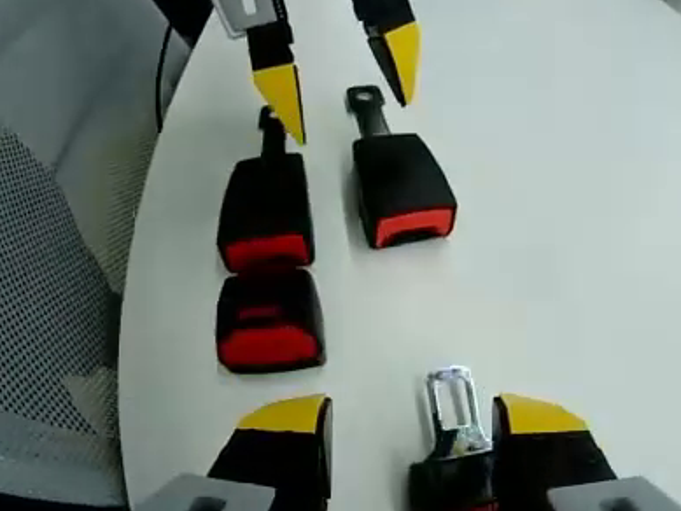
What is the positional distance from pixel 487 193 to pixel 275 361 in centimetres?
17.5

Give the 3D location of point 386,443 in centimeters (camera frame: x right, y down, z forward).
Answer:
(1.9, 8.8, 15.8)

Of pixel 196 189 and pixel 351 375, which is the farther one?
pixel 196 189

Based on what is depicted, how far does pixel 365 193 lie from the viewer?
205 millimetres

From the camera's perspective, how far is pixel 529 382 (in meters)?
0.168

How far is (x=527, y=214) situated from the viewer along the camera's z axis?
22.8cm

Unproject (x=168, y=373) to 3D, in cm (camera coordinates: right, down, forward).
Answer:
(-9.4, 6.3, 17.9)

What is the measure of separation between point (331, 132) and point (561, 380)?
0.762 ft

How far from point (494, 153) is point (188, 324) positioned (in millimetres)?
241

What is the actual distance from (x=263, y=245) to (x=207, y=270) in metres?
0.052

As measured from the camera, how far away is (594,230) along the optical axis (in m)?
0.219

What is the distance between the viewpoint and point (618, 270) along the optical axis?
20.0 cm

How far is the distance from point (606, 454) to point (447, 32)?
1.358 feet

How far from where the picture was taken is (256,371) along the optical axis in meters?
0.173

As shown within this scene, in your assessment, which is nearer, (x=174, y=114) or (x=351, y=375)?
(x=351, y=375)

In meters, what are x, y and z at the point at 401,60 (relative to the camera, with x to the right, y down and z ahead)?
(0.029, -0.103, 0.175)

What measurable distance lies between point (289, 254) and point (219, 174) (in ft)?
0.352

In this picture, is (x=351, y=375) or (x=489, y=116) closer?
(x=351, y=375)

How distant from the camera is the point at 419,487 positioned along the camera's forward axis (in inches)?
5.17

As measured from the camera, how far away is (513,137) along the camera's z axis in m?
0.265

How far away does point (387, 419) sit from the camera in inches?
6.47
